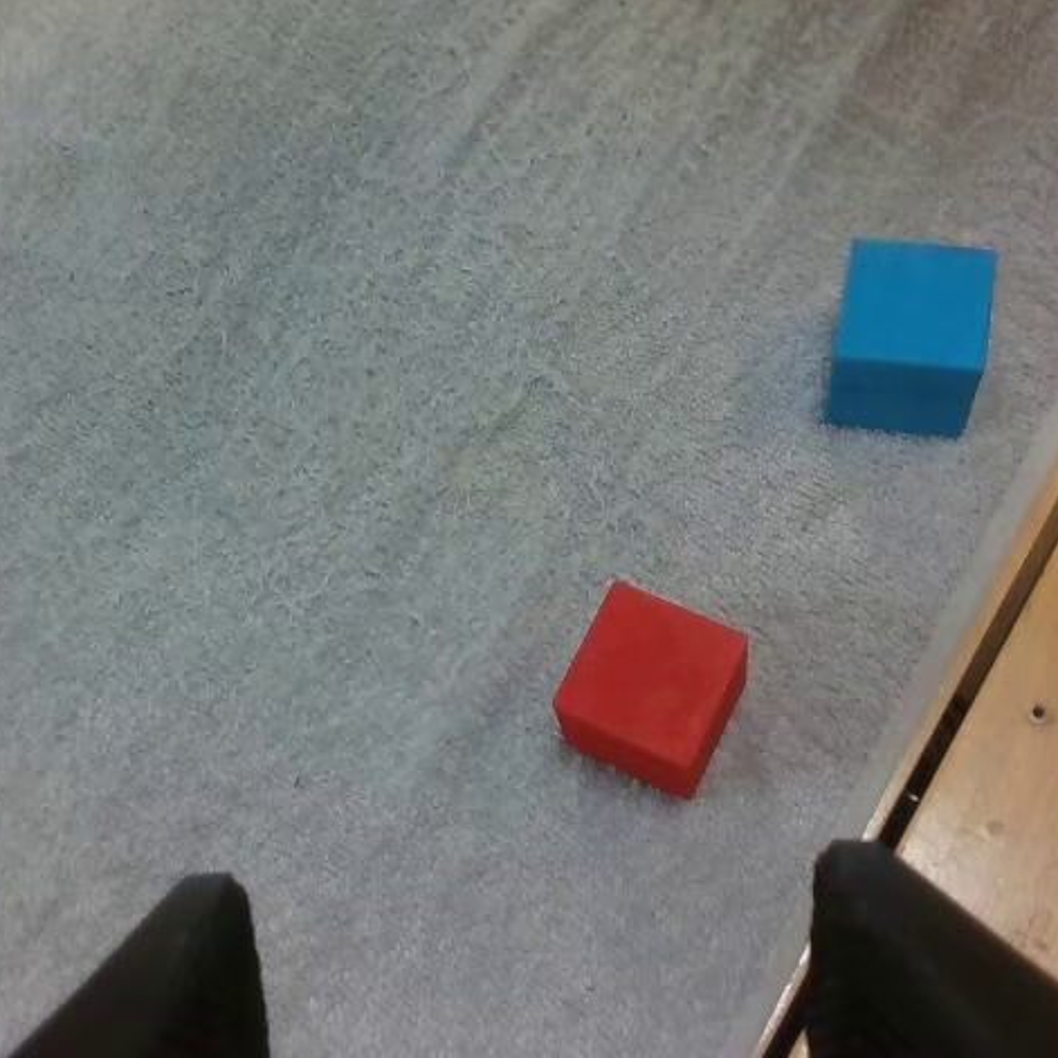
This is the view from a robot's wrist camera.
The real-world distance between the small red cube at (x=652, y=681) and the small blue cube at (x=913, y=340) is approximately 12.1cm.
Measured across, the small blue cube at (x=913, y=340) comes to 3.9cm.
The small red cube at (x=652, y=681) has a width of 4.2cm.
